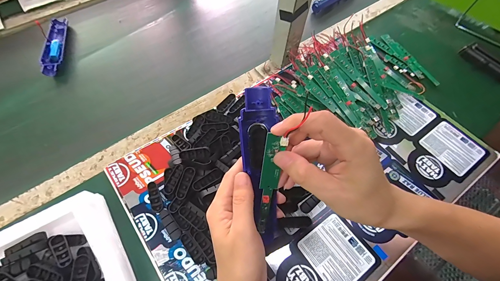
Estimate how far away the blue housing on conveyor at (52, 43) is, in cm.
52.0
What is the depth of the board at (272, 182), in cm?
24.7
